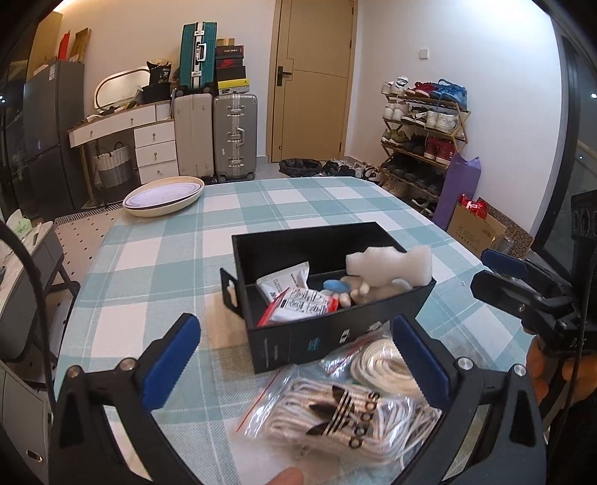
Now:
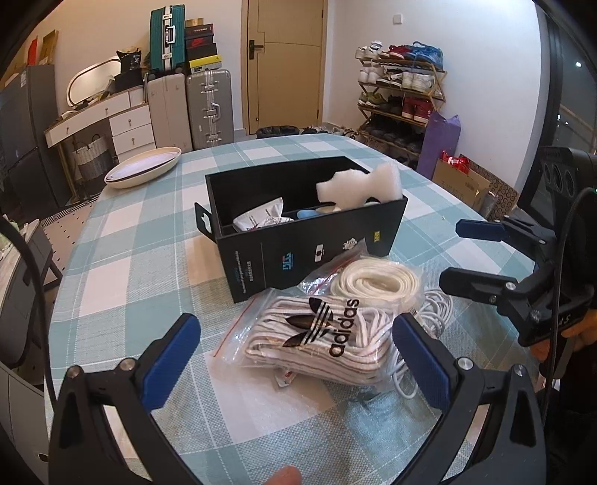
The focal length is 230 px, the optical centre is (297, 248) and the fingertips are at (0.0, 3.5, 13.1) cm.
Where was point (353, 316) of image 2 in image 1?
[373, 410]
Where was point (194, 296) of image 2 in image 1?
[214, 360]
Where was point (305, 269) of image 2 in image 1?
[328, 348]
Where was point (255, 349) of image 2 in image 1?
[276, 428]
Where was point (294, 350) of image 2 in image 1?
[316, 438]
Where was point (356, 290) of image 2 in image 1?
[375, 374]
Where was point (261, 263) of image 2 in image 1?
[287, 347]
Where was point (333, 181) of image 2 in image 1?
[364, 256]
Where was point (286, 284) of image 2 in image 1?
[307, 360]
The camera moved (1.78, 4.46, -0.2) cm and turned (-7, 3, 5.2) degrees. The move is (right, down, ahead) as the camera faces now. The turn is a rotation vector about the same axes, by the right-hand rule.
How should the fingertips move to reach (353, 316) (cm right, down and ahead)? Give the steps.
Same point in image 1: (373, 410)
Lens distortion: too large to triangulate
Depth by eye ~ 13.2 cm
Right of the camera ~ 3.4 cm
Down from the camera ~ 4.1 cm
Offset = (right, down, depth) - fingertips = (3.4, 4.1, 13.2) - (0.0, 3.5, 13.1) = (3.4, 0.6, 0.1) cm
Would closing now pinch that exact spot? maybe
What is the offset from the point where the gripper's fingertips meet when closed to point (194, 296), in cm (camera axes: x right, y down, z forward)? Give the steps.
Same point in image 1: (214, 360)
Lens distortion: too large to triangulate
Depth by eye ~ 19.8 cm
Right of the camera ~ -9.8 cm
Down from the camera ~ 4.5 cm
Offset = (right, down, depth) - fingertips = (-9.8, 4.5, 19.8) - (0.0, 3.5, 13.1) = (-9.8, 1.0, 6.7) cm
Would closing now pinch that exact spot? no
